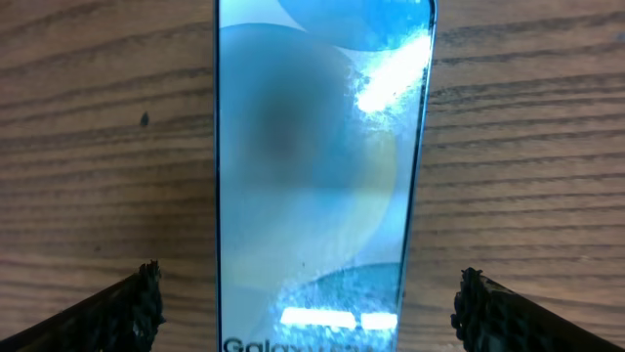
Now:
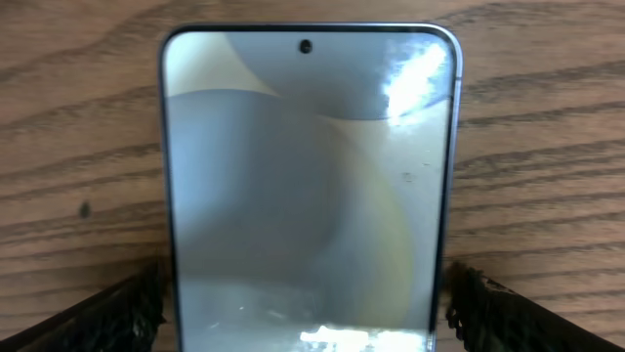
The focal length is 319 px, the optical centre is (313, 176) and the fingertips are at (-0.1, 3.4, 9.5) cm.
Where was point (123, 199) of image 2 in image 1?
[176, 113]
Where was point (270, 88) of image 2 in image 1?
[299, 24]
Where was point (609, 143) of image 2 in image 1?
[543, 81]
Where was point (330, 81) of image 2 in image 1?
[344, 20]
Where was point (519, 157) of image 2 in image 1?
[478, 89]
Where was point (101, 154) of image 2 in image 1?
[160, 74]
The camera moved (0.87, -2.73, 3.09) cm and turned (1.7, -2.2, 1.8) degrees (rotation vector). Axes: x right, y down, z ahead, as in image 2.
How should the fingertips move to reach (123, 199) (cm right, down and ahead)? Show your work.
Match in image 1: (176, 113)
Lens distortion: small
With the camera's turn undone = (176, 113) rotated by (-1.7, 2.2, -1.8) degrees = (189, 128)
Shift in y = 128 - 199 = -71 px
Pixels from centre = 128 - 176 = -48 px
Depth = (focal length · move down - pixels from centre · move ahead) / shift = (319 · (-2.73) - (-48) · 3.09) / (-71) = (-870.87 - (-148.32)) / (-71) = -722.55 / (-71) = 10.2 cm
Right of the camera = (x - centre x) · depth / focal length = (123 - 313) · 10.2 / 319 = -6.1 cm
Down from the camera = (y - centre y) · depth / focal length = (199 - 176) · 10.2 / 319 = 0.7 cm
Offset = (right, down, depth) - fingertips = (-6.1, 0.7, 10.2) - (-0.1, 3.4, 9.5) = (-6.0, -2.7, 0.7) cm
Between the fingers? no
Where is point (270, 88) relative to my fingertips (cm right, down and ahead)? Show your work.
Match in image 1: (299, 24)
Lens distortion: small
With the camera's turn undone = (299, 24) rotated by (-1.7, 2.2, -1.8) degrees = (307, 36)
Shift in y = 36 - 88 = -52 px
Pixels from centre = 36 - 176 = -140 px
Depth = (focal length · move down - pixels from centre · move ahead) / shift = (319 · (-2.73) - (-140) · 3.09) / (-52) = (-870.87 - (-432.6)) / (-52) = -438.27 / (-52) = 8.4 cm
Right of the camera = (x - centre x) · depth / focal length = (270 - 313) · 8.4 / 319 = -1.1 cm
Down from the camera = (y - centre y) · depth / focal length = (88 - 176) · 8.4 / 319 = -2.3 cm
Offset = (right, down, depth) - fingertips = (-1.1, -2.3, 8.4) - (-0.1, 3.4, 9.5) = (-1.0, -5.7, -1.1) cm
Between the fingers? no
